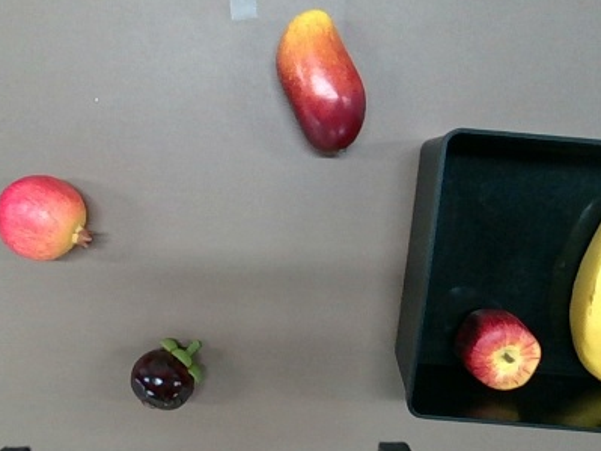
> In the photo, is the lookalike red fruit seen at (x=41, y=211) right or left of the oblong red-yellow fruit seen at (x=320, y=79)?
Left
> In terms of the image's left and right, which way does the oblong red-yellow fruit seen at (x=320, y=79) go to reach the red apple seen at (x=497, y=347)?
Right
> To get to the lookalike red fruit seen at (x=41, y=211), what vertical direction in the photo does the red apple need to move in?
Up
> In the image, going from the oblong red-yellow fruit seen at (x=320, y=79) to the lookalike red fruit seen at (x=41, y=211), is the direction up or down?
Down
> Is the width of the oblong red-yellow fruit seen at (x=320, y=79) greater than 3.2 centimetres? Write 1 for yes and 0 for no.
1
